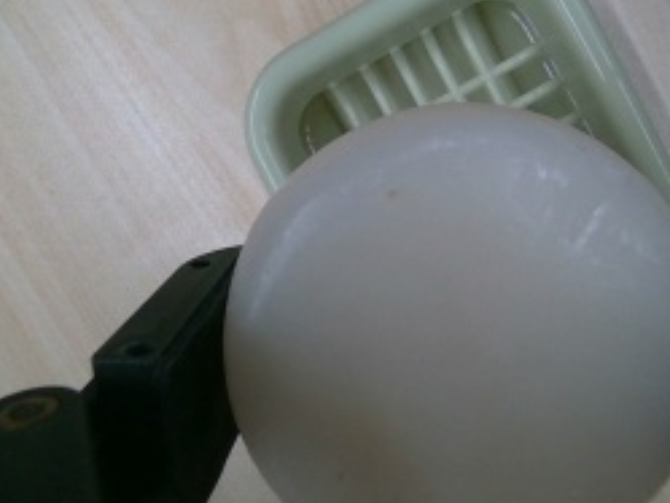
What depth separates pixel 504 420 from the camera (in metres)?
0.073

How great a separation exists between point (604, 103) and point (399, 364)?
86mm

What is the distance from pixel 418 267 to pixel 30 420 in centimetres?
4.6

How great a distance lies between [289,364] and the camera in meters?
0.077

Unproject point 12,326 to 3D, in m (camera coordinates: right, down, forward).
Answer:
(-0.103, 0.024, 0.199)

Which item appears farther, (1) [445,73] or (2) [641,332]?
(1) [445,73]

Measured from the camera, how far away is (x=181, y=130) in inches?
7.02

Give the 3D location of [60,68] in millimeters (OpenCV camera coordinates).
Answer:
(-82, -56, 184)

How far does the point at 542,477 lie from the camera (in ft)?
0.242

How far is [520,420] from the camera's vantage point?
7.2 centimetres

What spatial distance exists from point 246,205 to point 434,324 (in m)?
0.115

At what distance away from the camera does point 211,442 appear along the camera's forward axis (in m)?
0.082

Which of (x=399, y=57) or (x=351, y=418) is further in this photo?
(x=399, y=57)

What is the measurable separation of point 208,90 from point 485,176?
0.125 meters

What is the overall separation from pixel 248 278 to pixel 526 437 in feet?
0.135

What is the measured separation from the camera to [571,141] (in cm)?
7.2

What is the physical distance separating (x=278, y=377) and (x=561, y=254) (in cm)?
3.9

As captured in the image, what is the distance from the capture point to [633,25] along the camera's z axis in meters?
0.147

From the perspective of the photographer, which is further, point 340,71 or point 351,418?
point 340,71

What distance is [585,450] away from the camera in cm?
7.3

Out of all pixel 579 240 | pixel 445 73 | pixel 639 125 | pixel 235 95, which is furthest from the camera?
pixel 235 95

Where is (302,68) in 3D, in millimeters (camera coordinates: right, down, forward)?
(-7, -42, 135)

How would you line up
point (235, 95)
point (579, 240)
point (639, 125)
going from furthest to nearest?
point (235, 95) → point (639, 125) → point (579, 240)
